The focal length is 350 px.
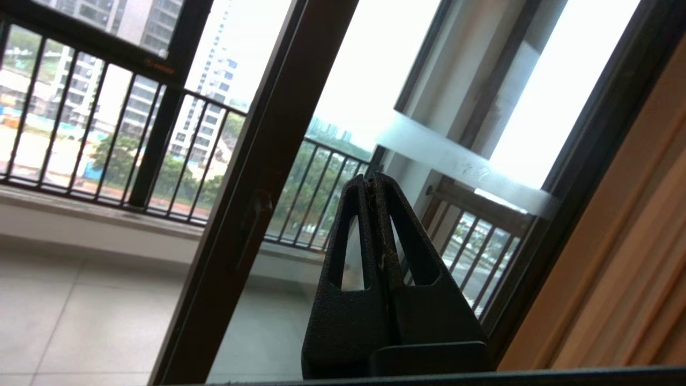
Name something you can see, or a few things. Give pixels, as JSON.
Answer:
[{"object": "frosted strip", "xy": [461, 163]}]

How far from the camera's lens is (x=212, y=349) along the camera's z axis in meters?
0.608
